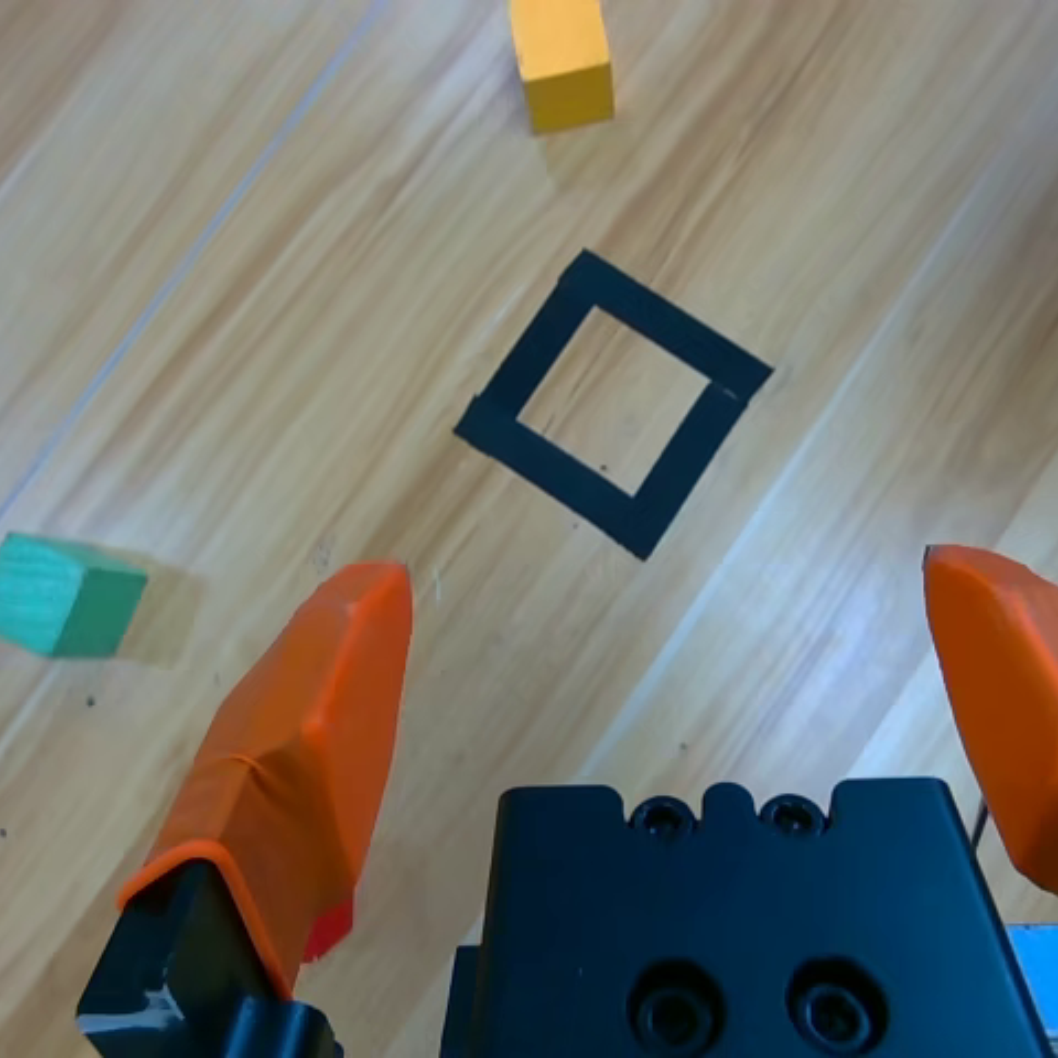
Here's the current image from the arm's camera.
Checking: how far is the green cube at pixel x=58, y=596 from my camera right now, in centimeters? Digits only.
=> 34.4
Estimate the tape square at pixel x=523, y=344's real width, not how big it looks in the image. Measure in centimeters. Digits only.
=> 10.0
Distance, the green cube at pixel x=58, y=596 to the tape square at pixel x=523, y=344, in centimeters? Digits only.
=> 21.7
